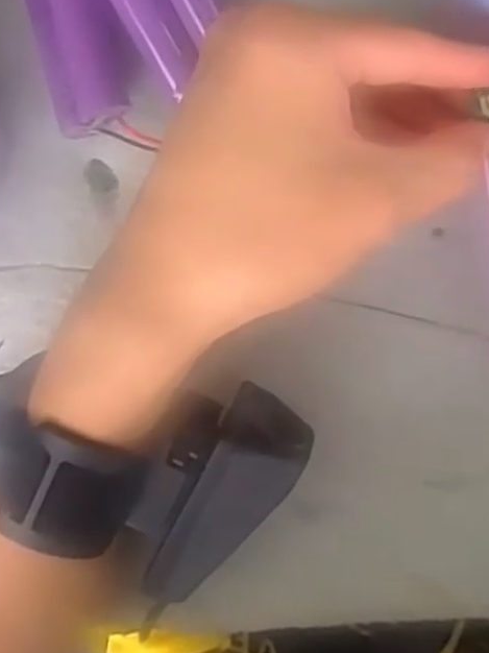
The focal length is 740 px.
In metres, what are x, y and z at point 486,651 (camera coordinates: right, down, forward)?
(0.108, 0.142, 0.362)

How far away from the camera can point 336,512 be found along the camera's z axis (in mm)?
277

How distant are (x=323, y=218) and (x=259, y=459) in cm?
7.9

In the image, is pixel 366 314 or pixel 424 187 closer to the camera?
pixel 424 187

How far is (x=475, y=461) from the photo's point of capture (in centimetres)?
26.6

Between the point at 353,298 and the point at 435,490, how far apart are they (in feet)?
0.23

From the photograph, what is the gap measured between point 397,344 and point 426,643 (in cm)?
18.2

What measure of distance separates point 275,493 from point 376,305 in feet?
0.24

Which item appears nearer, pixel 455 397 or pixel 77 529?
pixel 77 529

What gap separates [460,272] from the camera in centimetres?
26.3

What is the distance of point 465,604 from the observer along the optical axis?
27.3 cm

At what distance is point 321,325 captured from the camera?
266 millimetres

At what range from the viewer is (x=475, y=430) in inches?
10.46

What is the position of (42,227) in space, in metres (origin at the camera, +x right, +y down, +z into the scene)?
(-0.077, -0.038, 0.282)

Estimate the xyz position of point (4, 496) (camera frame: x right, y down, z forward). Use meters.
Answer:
(-0.065, 0.044, 0.213)

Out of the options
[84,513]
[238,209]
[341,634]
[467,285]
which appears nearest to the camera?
[238,209]

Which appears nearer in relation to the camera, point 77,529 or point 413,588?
point 77,529

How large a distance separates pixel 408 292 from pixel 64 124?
0.14 metres

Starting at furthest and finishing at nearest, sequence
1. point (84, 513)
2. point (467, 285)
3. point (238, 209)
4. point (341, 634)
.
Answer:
point (341, 634) → point (467, 285) → point (84, 513) → point (238, 209)

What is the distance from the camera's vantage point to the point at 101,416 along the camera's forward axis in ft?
0.66

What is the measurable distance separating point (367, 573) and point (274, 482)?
0.07 metres

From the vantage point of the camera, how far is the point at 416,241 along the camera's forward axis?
26.5 centimetres

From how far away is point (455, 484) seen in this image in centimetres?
26.8
